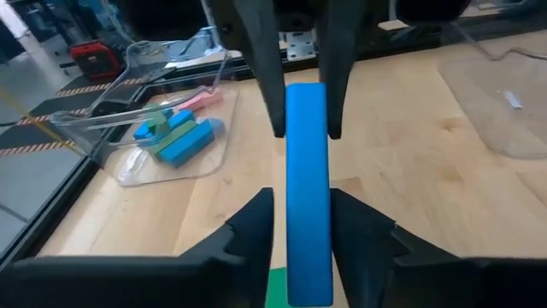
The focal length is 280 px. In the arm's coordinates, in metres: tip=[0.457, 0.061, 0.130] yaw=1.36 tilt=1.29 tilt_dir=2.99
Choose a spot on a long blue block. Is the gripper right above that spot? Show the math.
Long blue block: pixel (308, 171)
Where the gripper would land: (301, 205)
Gap right in the image ≈ 0.005 m
Gap up in the image ≈ -0.003 m
Image right, in the arm's axes = (cos(yaw), sin(yaw)) = (cos(1.36), sin(1.36)) = (0.209, 0.978)
Image up, in the arm's axes = (-sin(yaw), cos(yaw)) = (-0.978, 0.209)
Move = gap right × image right + gap up × image up = 0.005 × (0.209, 0.978) + (-0.003) × (-0.978, 0.209) = (0.004, 0.004) m
New position = tip + move = (0.457, 0.061) + (0.004, 0.004) = (0.461, 0.065) m
Length of the move = √(0.004² + 0.004²) = 0.006 m
Lined up (within 0.02 m)? 0.006 < 0.02, so yes
